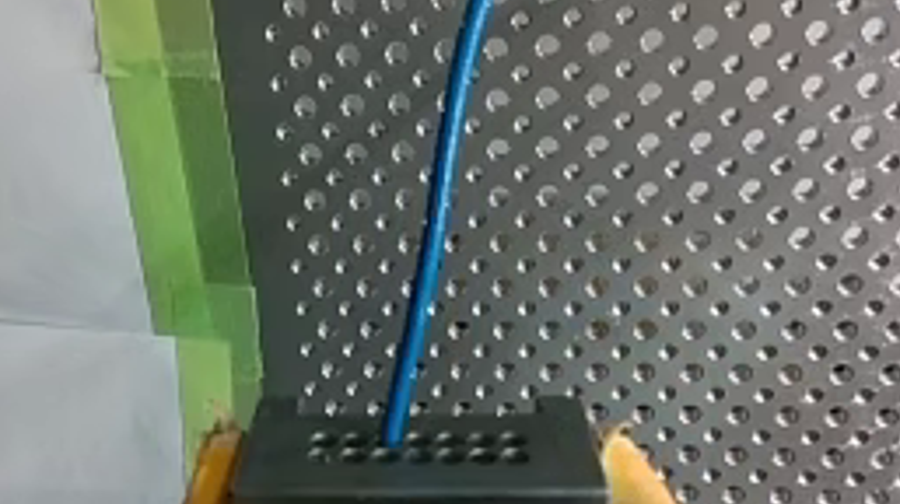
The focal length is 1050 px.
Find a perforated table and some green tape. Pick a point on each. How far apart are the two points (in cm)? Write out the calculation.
Perforated table: pixel (880, 232), depth ≈ 42.1 cm
Green tape: pixel (180, 145), depth ≈ 45.2 cm
Difference in the image plane ≈ 28.8 cm
Depth difference = 45.2 - 42.1 = 3.1 cm
Total distance = sqrt(difference in the image plane^2 + depth difference^2) = sqrt(28.8^2 + 3.1^2) = 29.0 cm
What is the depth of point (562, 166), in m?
0.43
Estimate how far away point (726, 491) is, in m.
0.48
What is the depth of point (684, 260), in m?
0.44
